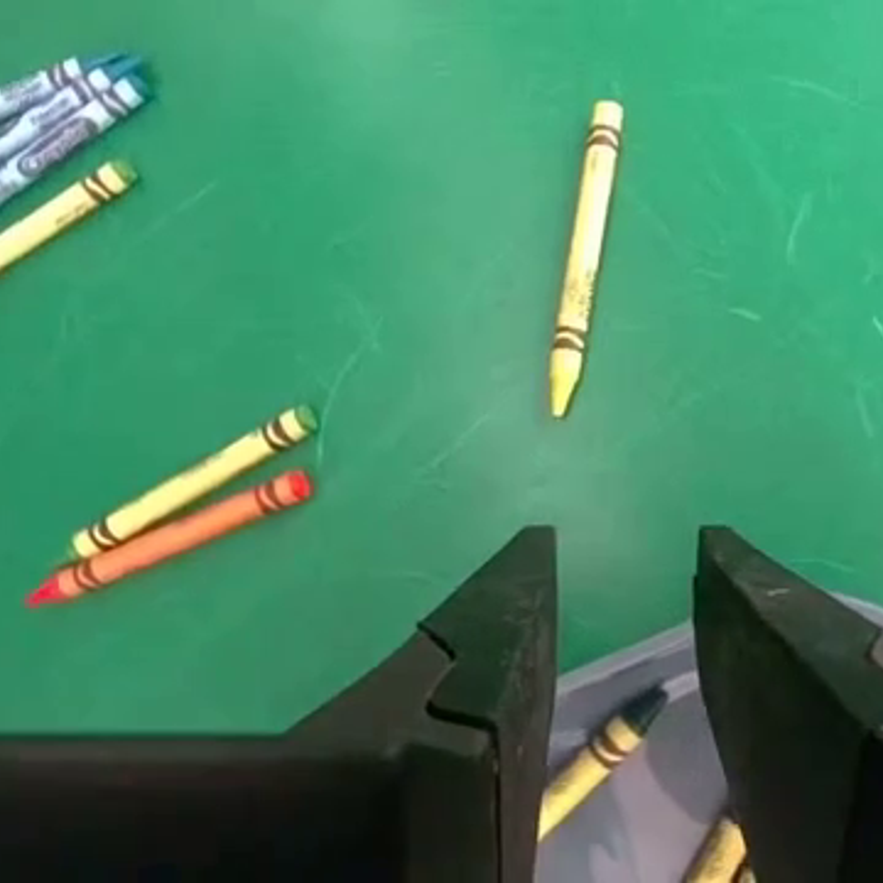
- Would advancing the gripper 7 centimeters along its pointing direction carry the fingertips beyond the point level with the yellow crayon located at (565, 359)?
- no
- Would a person carrying the yellow-gold crayon located at (96, 187) over to the orange crayon located at (278, 494) have to move it toward the right or the left side of the photo?
- right
- Would the fingertips stop short of the yellow-gold crayon located at (96, 187) with the gripper advancing 9 centimeters?
- yes
- As the image shows it, is the yellow crayon located at (565, 359) left or right of the orange crayon located at (278, 494)?
- right
